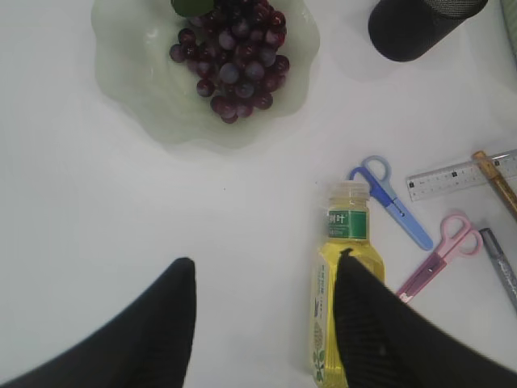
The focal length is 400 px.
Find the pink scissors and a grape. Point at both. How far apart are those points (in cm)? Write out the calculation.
Pink scissors: pixel (449, 248), depth ≈ 45.1 cm
Grape: pixel (229, 73), depth ≈ 37.3 cm
Offset across the image ≈ 30.0 cm
Depth offset = 45.1 - 37.3 = 7.8 cm
Total distance = √(offset across the image² + depth offset²) = √(30.0² + 7.8²) = 31.0 cm
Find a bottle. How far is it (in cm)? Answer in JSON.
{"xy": [349, 214], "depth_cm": 39.5}
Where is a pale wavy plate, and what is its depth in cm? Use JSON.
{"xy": [135, 30], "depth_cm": 41.5}
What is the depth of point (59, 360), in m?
0.069
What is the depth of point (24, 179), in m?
0.415
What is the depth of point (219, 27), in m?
0.392
